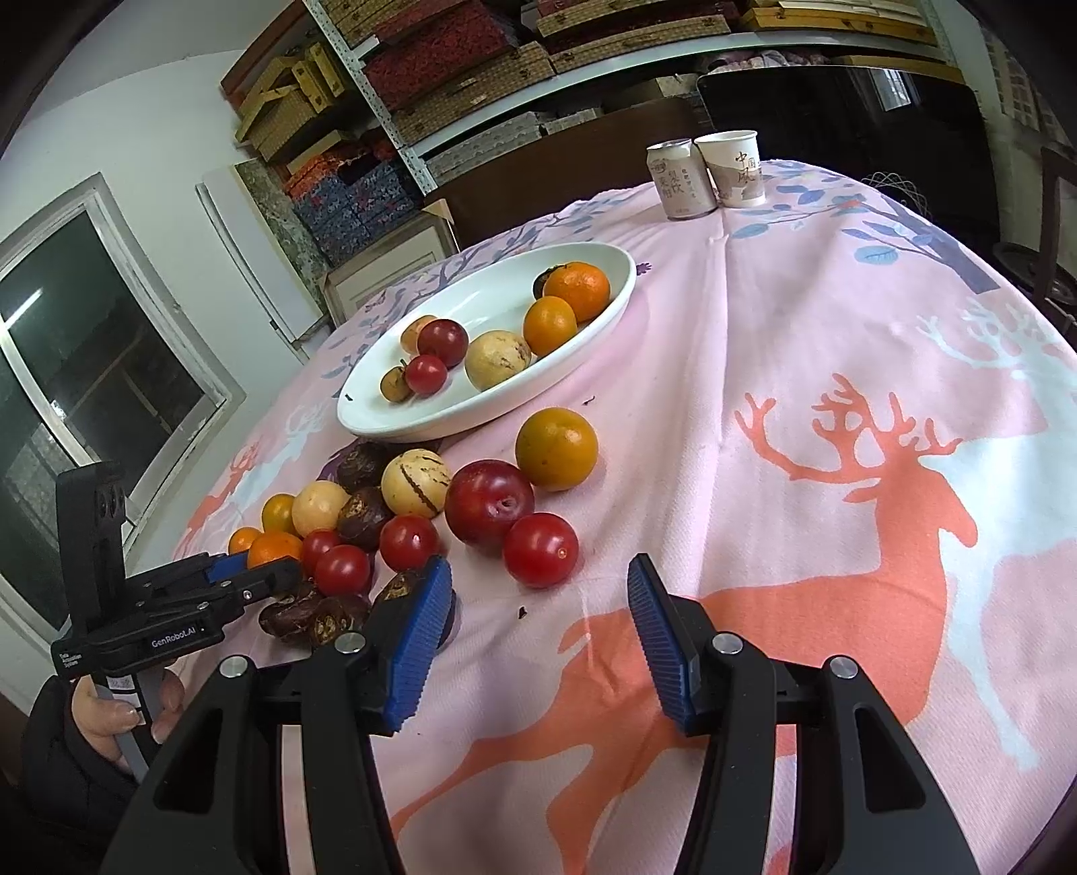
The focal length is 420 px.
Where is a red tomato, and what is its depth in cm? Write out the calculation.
Pixel: (541, 548)
Endpoints: (506, 568), (575, 533)
Apparent size = √((575 − 506)² + (568 − 533)²) = 77 px
True size ≈ 2.9 cm
Distance from the camera = focal length × true size ÷ apparent size = 420 × 2.9 ÷ 77 = 15.8 cm
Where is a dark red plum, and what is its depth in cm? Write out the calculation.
Pixel: (491, 503)
Endpoints: (456, 537), (516, 467)
Apparent size = √((516 − 456)² + (537 − 467)²) = 92 px
True size ≈ 3.9 cm
Distance from the camera = focal length × true size ÷ apparent size = 420 × 3.9 ÷ 92 = 17.8 cm
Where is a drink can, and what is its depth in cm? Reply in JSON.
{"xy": [681, 179], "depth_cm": 35.6}
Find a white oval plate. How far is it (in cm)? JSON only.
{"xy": [606, 316], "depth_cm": 22.2}
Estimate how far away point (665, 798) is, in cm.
8.1
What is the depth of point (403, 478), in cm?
20.9
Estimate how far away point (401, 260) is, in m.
1.28
